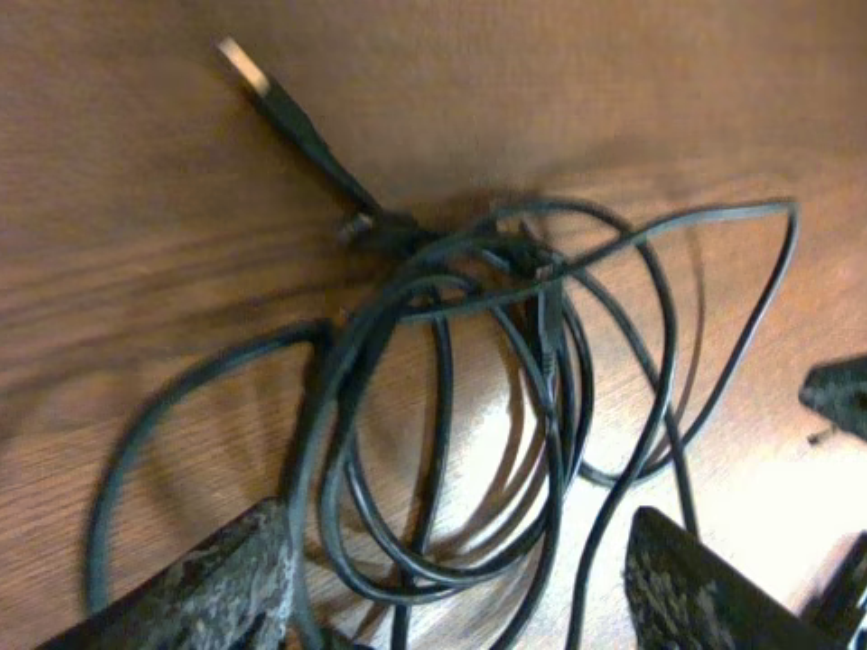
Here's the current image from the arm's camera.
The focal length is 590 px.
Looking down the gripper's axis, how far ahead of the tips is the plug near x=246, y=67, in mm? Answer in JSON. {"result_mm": 118}
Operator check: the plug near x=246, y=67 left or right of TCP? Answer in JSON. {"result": "left"}
